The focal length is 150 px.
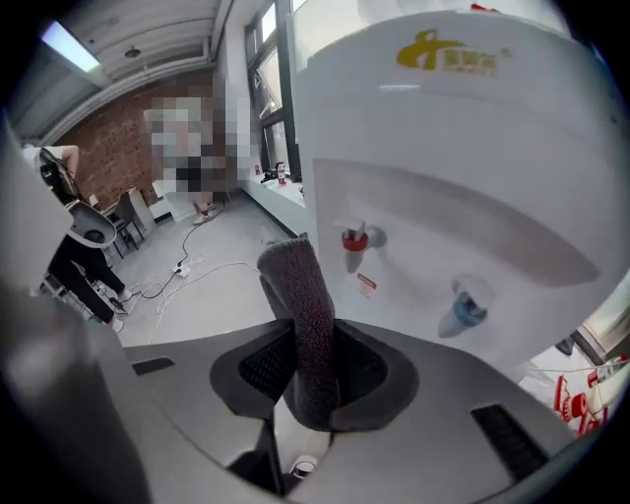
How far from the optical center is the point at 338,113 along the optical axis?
0.101 m

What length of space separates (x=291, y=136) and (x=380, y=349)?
154.7cm

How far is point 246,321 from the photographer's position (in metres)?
0.763

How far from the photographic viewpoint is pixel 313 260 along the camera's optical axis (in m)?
0.100

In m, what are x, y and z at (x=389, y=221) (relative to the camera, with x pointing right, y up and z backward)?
(0.067, 0.025, -0.126)

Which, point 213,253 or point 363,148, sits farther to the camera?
point 213,253

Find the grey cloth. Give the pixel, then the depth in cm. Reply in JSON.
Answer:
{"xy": [300, 296], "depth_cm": 9.1}

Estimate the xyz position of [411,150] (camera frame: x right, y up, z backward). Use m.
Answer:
(0.063, 0.066, -0.078)

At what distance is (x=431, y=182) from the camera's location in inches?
3.14

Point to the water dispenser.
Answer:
(472, 166)

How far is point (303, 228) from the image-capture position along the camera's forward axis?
1075mm

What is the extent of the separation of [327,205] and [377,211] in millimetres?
69

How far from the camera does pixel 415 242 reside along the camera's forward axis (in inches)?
4.55

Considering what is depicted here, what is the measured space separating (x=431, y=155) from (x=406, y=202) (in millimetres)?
41

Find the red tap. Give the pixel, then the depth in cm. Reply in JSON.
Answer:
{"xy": [354, 240], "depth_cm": 13.9}

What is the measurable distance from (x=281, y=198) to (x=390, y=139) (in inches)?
47.36

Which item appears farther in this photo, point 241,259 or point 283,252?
point 241,259

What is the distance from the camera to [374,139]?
0.093 meters

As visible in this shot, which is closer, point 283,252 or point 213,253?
point 283,252

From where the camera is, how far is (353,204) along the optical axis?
0.148 meters
